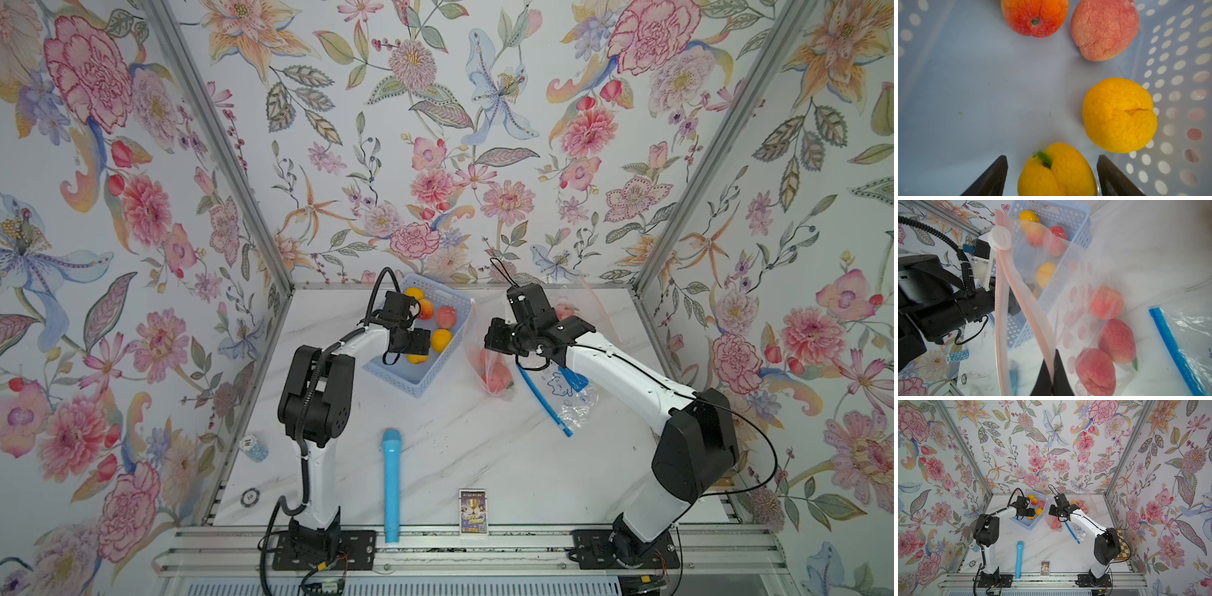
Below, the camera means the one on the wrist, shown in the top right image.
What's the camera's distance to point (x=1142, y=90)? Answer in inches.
4.1 inches
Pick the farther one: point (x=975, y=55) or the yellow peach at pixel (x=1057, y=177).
Point (x=975, y=55)
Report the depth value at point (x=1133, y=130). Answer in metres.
0.094 metres
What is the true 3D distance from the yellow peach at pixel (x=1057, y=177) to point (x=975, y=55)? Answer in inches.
5.2 inches
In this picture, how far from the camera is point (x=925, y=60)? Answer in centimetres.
11.3 centimetres
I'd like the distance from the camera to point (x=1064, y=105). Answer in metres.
0.141 metres
